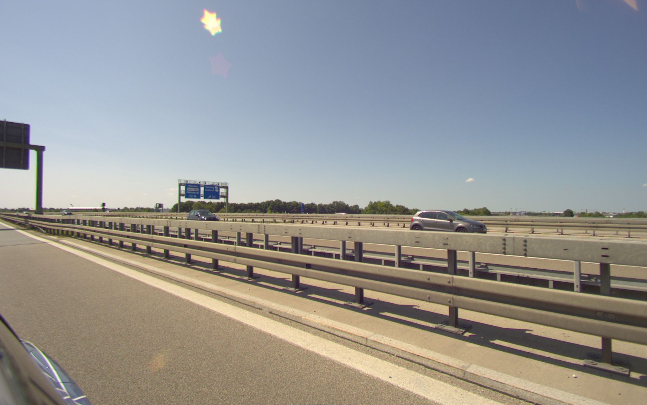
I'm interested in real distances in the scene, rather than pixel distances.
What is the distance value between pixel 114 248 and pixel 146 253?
3069 millimetres

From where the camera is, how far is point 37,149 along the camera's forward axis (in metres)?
30.7

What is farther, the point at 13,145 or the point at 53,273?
the point at 13,145

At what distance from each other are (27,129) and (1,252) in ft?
82.9

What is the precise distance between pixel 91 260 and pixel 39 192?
92.4 ft

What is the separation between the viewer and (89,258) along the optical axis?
409 inches

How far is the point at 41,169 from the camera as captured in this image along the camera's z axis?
101 feet

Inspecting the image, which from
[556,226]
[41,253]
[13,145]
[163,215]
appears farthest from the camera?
[163,215]

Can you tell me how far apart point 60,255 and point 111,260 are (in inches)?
115

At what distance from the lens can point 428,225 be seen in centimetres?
1850

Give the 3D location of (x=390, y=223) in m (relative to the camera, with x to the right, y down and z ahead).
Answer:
(4.24, 1.25, 19.73)

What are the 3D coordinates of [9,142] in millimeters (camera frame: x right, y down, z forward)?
(-27526, -5102, 30007)

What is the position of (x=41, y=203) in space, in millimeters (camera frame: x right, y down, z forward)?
(-25429, 184, 30857)

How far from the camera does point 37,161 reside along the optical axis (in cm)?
3073

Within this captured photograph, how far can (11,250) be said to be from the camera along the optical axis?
13028 mm

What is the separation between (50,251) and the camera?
40.9 feet

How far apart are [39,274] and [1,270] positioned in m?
1.59

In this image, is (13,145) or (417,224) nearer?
(417,224)

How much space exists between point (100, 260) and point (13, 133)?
30.2m

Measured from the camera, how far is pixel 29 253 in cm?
1195

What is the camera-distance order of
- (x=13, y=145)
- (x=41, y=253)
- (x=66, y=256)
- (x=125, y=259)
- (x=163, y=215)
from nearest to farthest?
(x=125, y=259) → (x=66, y=256) → (x=41, y=253) → (x=13, y=145) → (x=163, y=215)

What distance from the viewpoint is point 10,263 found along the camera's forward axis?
31.9ft

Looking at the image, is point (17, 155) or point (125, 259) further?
point (17, 155)
